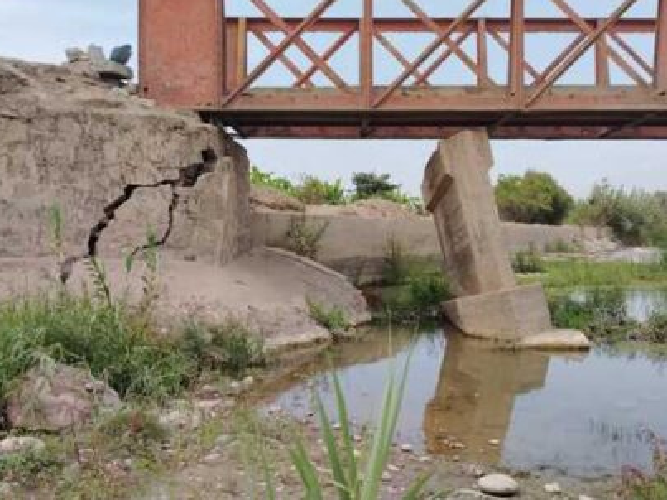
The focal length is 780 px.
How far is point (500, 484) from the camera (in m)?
4.31
